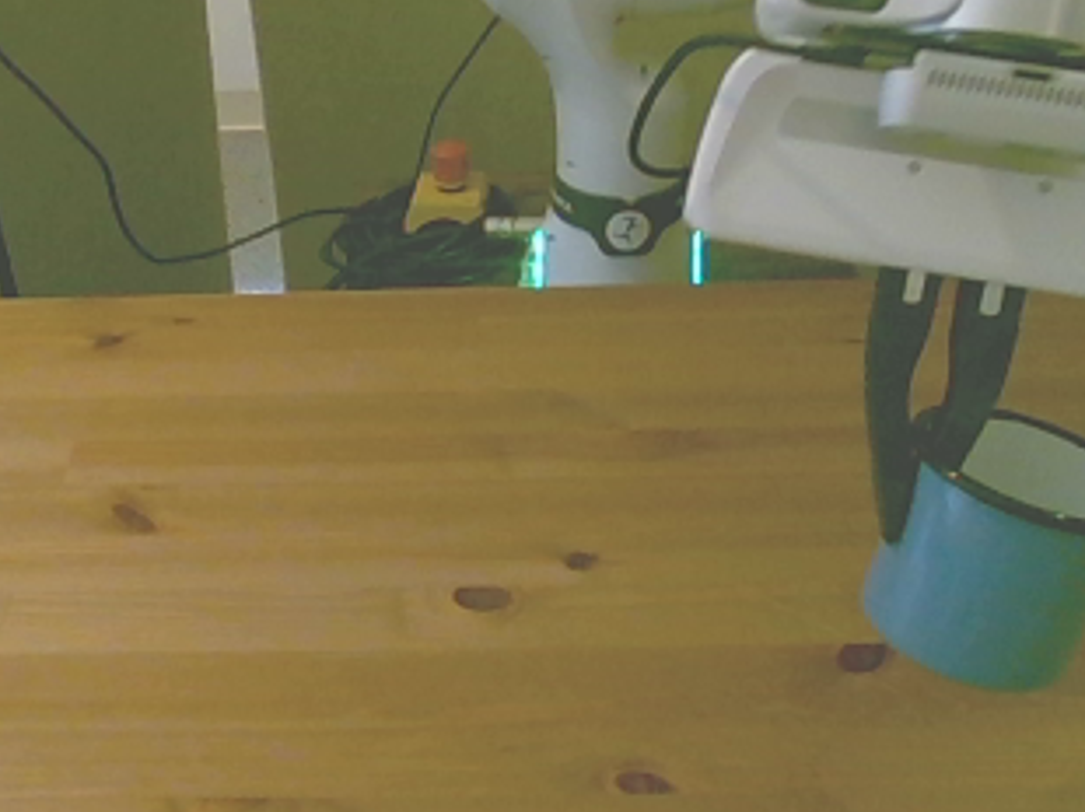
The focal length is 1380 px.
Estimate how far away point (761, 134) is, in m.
0.501
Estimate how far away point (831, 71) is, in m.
0.488
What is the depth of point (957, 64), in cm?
47.8
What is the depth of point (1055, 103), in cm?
47.5
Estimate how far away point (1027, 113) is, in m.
0.484
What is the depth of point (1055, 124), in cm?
48.2
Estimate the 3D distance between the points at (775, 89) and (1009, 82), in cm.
7.8
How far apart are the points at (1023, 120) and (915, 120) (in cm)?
3.6
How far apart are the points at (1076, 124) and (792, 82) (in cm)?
9.8
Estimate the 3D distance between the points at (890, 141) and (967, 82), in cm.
3.3
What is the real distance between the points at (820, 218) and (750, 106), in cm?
4.8
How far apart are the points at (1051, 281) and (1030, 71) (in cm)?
7.4
